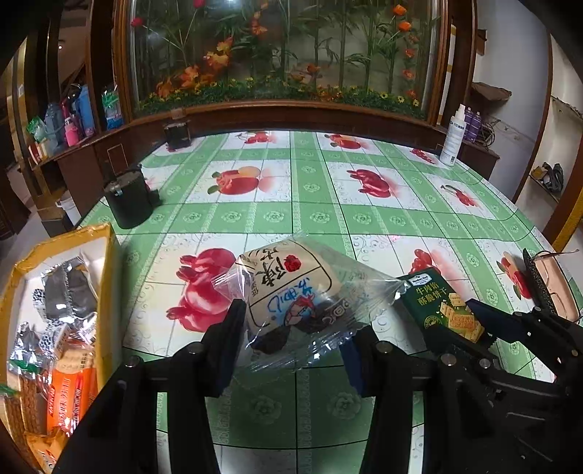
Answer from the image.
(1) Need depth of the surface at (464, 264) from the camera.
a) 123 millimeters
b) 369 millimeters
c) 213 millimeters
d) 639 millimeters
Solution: c
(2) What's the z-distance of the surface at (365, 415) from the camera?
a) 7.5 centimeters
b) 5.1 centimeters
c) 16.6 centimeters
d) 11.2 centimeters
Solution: d
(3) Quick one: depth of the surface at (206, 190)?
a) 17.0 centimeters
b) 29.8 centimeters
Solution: b
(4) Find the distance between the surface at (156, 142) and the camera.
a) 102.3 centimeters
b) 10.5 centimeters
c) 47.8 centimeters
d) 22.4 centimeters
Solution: a
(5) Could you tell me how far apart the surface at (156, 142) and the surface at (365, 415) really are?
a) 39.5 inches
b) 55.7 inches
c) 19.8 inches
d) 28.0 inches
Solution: b
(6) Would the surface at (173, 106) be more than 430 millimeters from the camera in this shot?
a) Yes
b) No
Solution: a
